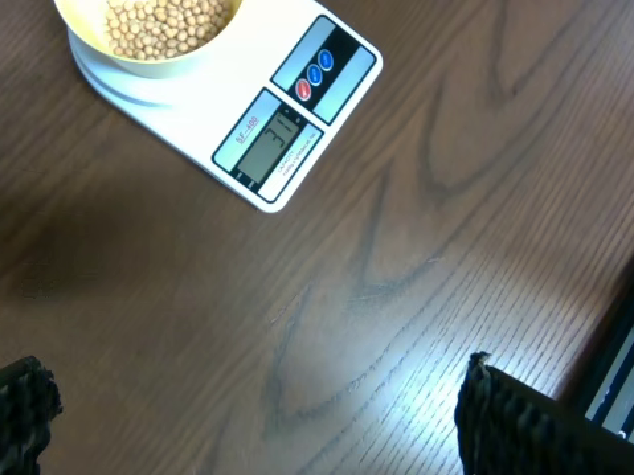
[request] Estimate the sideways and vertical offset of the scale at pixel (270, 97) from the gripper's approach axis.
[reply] To line the gripper up with the scale at pixel (270, 97) in its own frame, it should move 0.007m to the right and 0.026m up.
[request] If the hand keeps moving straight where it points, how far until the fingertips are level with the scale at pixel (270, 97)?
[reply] Roughly 0.255m.
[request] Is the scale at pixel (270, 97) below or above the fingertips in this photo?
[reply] The scale at pixel (270, 97) appears above the fingertips in the photo.
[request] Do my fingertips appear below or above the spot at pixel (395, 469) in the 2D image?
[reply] In the 2D image, the fingertips are above the spot at pixel (395, 469).
